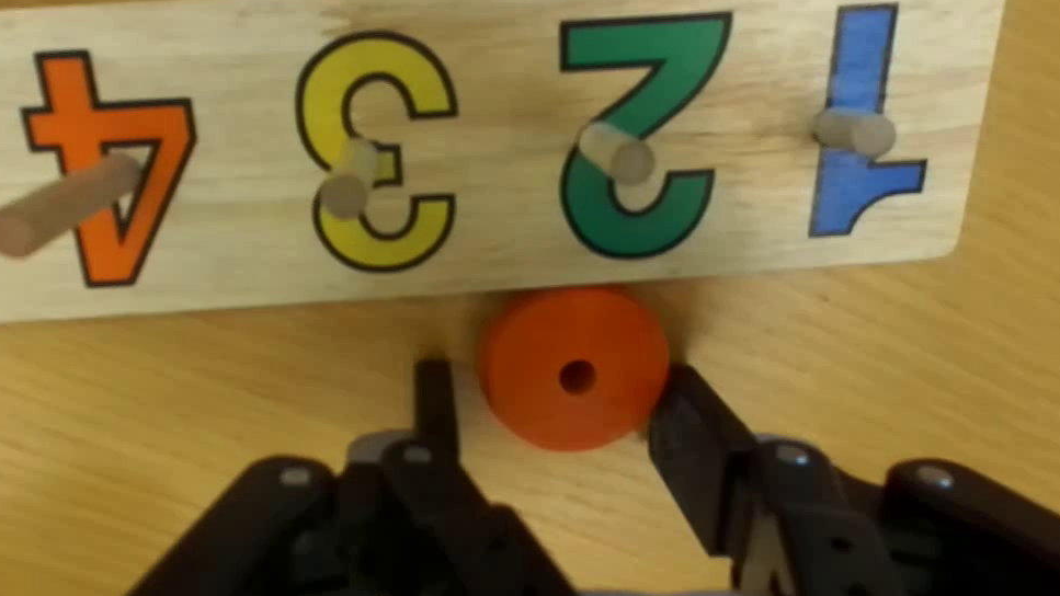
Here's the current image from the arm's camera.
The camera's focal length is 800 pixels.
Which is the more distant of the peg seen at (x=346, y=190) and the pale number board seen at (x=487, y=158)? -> pale number board
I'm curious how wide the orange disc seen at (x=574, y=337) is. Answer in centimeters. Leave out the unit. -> 3.7
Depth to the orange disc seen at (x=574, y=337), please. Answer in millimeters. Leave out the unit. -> 153
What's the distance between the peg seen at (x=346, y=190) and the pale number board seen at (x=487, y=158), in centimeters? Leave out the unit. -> 3.7
